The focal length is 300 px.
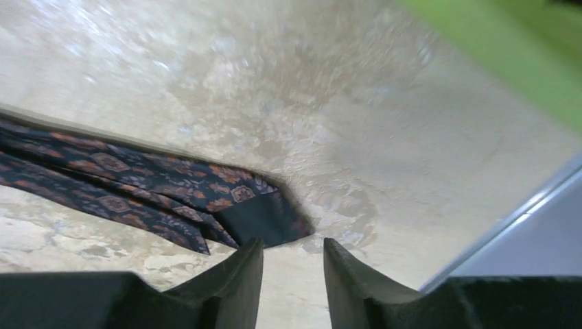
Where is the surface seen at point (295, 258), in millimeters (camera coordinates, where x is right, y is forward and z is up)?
(-1, 246, -74)

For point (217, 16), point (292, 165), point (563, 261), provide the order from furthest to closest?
point (563, 261) → point (292, 165) → point (217, 16)

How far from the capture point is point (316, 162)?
0.181 metres

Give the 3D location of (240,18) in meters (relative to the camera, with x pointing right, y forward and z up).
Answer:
(-0.025, 0.132, 0.067)

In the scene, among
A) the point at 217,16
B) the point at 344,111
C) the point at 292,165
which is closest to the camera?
the point at 217,16

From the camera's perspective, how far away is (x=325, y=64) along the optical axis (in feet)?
0.471

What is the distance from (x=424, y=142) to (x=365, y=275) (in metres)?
0.107

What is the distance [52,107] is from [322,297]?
0.255 meters

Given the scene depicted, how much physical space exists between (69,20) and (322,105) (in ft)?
0.410

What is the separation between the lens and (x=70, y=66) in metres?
0.149

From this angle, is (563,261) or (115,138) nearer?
(115,138)

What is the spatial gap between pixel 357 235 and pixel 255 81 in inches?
5.39

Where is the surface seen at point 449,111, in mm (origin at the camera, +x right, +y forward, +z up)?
(82, 157, 30)

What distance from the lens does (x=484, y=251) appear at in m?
0.232

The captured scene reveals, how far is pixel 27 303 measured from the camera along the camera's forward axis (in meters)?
0.032

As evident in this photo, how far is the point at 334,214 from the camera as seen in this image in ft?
0.690

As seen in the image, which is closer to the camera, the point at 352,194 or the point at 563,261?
the point at 352,194

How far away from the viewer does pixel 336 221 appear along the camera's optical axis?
215 mm

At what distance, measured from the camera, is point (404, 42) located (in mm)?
136

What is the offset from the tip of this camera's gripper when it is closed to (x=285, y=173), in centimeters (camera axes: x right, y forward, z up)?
(-0.4, 4.1, 3.3)

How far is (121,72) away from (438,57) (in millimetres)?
156

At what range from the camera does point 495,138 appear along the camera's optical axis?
0.546 ft

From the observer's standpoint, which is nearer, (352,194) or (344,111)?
(344,111)

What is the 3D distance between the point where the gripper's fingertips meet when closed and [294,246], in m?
0.093

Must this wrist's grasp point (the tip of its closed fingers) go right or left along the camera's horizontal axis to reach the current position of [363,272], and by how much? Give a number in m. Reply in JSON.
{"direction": "right", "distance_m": 0.023}

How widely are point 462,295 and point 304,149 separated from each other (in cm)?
14.6

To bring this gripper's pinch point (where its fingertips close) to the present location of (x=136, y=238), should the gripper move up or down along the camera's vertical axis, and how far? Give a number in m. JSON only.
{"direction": "down", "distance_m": 0.021}
